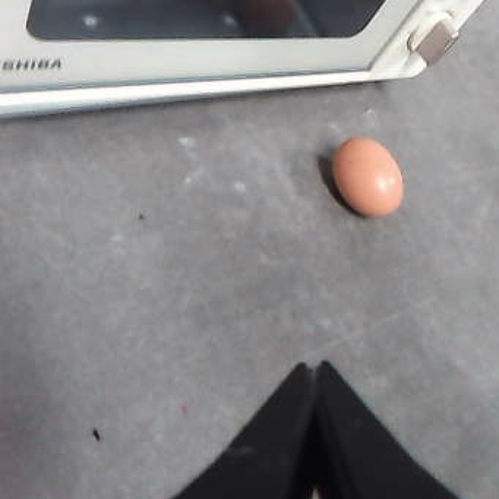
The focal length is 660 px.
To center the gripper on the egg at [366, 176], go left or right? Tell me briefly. Going by the photo, right.
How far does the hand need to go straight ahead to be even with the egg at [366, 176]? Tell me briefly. Around 13 inches to go.
